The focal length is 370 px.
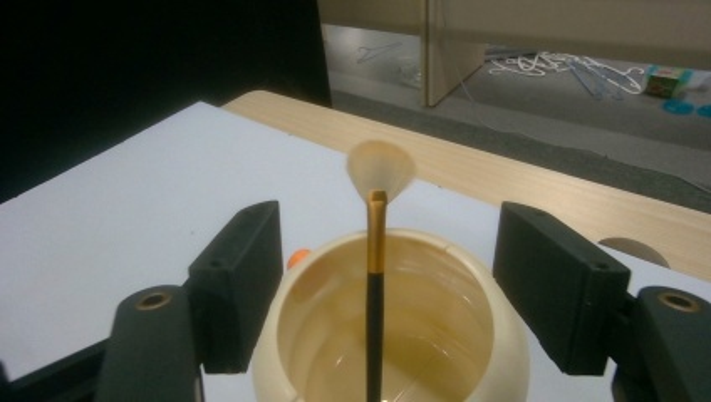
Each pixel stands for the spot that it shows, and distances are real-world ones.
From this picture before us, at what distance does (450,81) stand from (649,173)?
920mm

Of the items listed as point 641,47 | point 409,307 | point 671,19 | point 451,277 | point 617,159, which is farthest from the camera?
point 617,159

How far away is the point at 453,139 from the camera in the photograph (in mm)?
1596

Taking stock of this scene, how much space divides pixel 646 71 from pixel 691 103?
0.990 feet

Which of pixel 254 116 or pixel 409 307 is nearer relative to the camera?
pixel 409 307

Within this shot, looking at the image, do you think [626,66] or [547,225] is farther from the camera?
[626,66]

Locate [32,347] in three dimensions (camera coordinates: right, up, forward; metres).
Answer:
(-0.230, -0.105, 0.259)

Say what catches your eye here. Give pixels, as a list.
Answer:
- fan brush (376, 252)

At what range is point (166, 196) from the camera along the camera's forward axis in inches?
14.72

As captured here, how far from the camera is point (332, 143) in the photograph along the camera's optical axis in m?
0.448

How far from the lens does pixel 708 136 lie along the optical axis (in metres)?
1.417

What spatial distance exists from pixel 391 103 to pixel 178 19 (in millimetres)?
1235

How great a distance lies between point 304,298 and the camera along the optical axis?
0.161 m

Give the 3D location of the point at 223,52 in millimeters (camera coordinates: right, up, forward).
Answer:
(-342, 387, 948)

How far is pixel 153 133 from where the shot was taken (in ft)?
1.576

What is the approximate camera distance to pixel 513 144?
1.530 metres

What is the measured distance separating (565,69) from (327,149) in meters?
2.054

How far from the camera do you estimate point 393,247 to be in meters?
0.167
